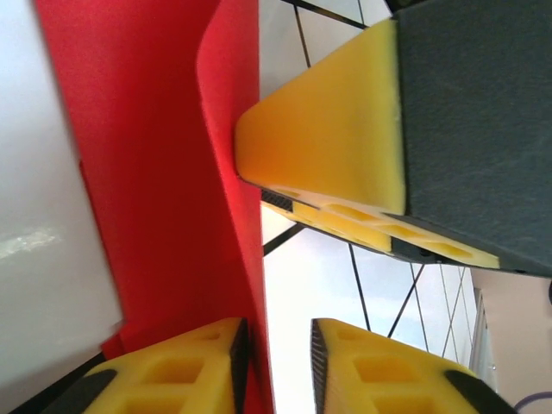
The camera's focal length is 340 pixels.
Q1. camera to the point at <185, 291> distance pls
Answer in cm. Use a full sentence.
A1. The point at <185, 291> is at a depth of 9.5 cm.

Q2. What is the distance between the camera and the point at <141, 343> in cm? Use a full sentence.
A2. The depth at the point at <141, 343> is 8.4 cm.

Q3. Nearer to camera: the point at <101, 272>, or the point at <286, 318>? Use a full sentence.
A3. Measured from the camera, the closer of the point at <101, 272> and the point at <286, 318> is the point at <101, 272>.

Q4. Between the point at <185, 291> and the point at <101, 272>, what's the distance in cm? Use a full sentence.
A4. Measured point to point, the point at <185, 291> and the point at <101, 272> are 2.4 cm apart.

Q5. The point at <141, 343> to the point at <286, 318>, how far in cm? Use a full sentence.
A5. The actual distance between the point at <141, 343> and the point at <286, 318> is close to 6.3 cm.

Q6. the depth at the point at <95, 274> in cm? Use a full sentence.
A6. The image puts the point at <95, 274> at a depth of 7.7 cm.

